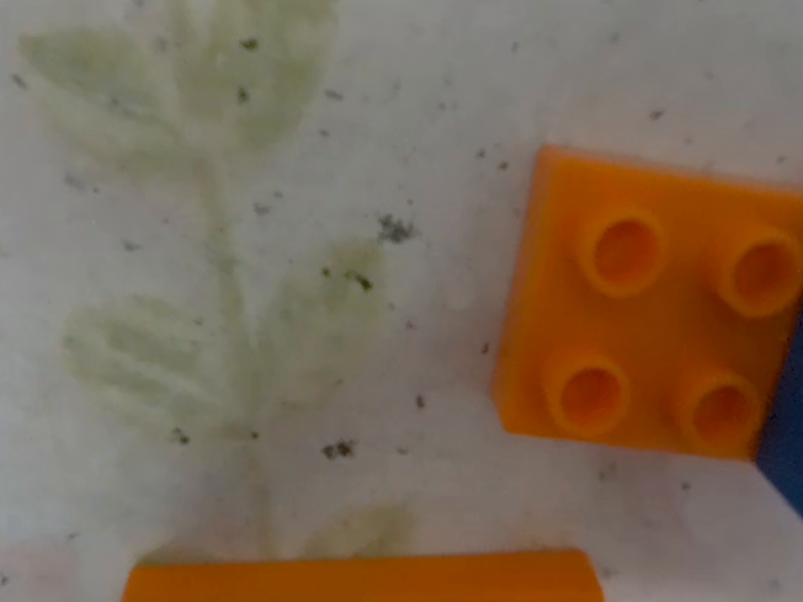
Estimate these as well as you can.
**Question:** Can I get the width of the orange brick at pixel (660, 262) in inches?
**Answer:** 1.3 inches

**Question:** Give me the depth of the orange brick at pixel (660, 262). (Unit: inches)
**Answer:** 3.5 inches

